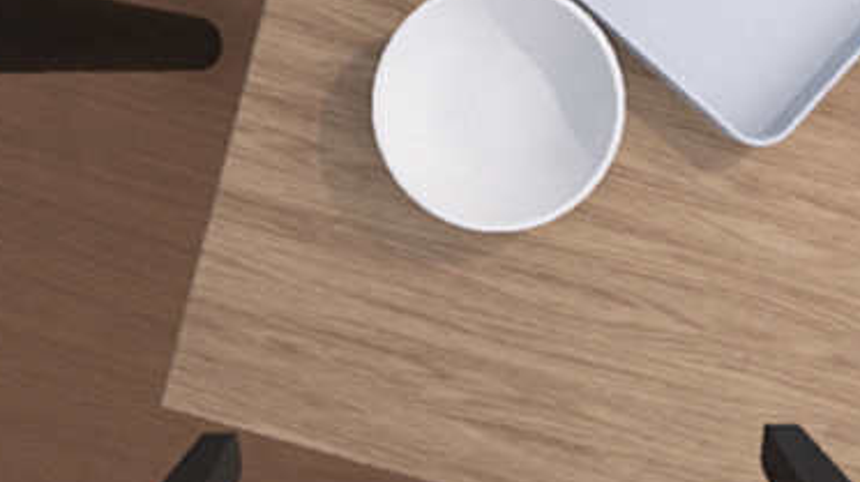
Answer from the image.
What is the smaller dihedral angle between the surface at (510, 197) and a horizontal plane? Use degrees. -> Roughly 46 degrees.
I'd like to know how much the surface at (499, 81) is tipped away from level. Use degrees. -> Roughly 0 degrees.
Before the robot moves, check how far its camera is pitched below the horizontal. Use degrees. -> Roughly 77 degrees.
